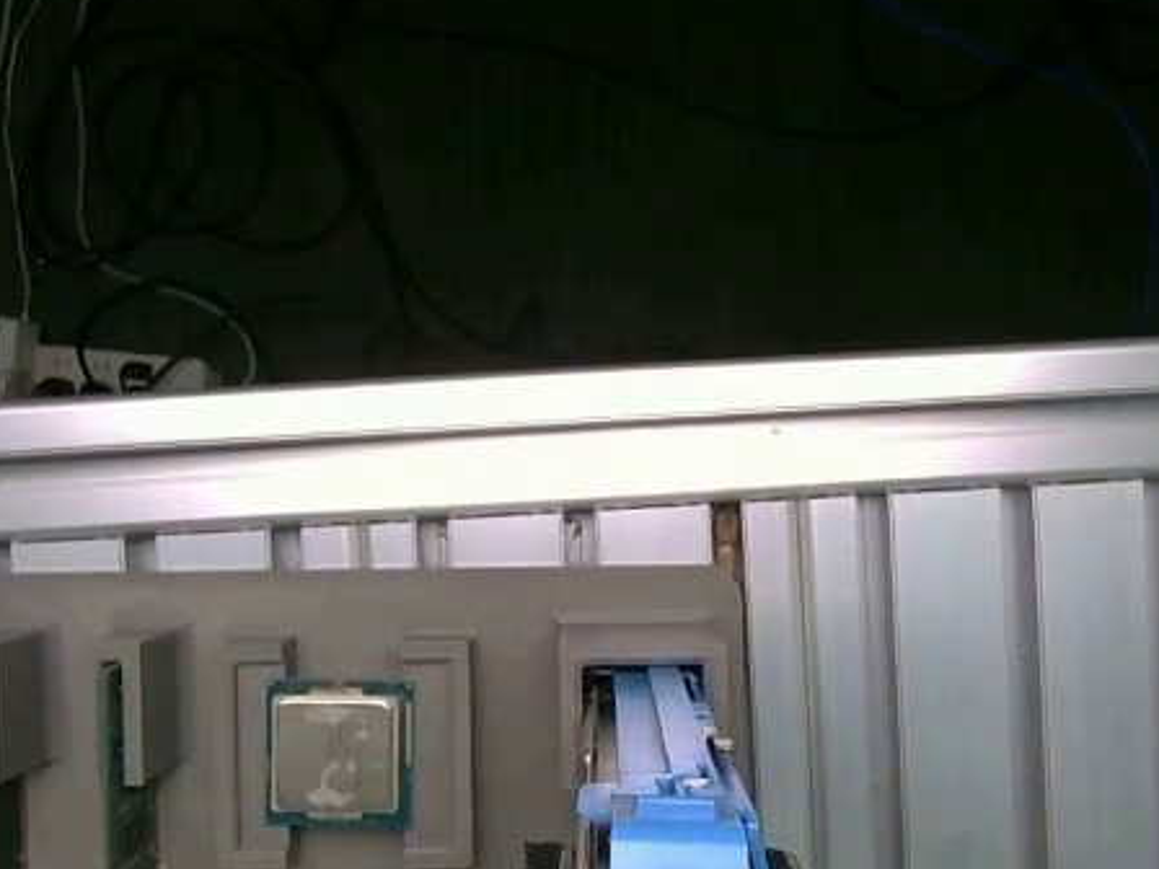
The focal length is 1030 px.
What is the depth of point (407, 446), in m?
0.278
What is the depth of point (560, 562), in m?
0.278
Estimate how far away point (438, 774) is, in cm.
26.2
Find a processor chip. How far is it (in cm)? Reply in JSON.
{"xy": [337, 735], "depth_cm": 25.8}
